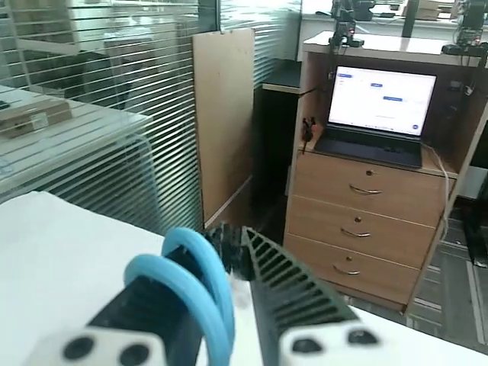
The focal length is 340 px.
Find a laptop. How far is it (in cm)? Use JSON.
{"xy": [378, 106], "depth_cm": 121.2}
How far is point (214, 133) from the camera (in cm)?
123.5
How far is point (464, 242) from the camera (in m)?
1.767
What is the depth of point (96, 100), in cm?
80.0
